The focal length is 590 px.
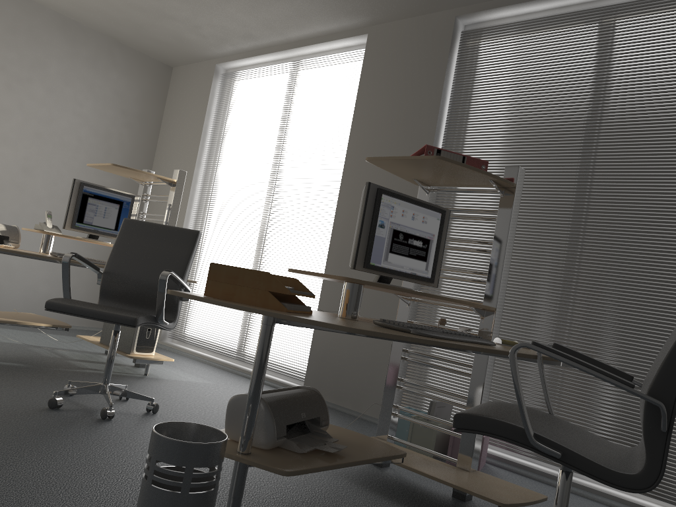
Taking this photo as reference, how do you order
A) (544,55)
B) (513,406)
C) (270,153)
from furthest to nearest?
(270,153), (544,55), (513,406)

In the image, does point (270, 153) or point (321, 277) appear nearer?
point (321, 277)

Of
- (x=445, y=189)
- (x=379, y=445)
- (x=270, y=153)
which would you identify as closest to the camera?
(x=379, y=445)

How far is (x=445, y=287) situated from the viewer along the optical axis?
395 cm

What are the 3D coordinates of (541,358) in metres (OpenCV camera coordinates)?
(0.74, 0.38, 2.11)

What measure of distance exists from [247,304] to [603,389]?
88.8 inches

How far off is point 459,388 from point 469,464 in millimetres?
1115

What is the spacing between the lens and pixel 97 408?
3102 mm

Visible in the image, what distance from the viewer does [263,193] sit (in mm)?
5340

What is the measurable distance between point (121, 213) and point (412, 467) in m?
3.06

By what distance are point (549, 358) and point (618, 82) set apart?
6.82ft

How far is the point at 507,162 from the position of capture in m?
3.81

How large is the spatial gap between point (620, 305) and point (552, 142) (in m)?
1.08

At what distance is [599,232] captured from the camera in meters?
3.37

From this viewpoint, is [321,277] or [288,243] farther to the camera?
[288,243]

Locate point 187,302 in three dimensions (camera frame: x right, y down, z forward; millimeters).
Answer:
(-1473, 482, 5743)

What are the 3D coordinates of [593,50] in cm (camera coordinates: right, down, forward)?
(156, -124, 357)

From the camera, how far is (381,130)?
4452 mm

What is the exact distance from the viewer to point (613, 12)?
353cm

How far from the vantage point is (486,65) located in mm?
4034

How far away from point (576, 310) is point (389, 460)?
175 cm

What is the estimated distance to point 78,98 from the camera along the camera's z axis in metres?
5.80
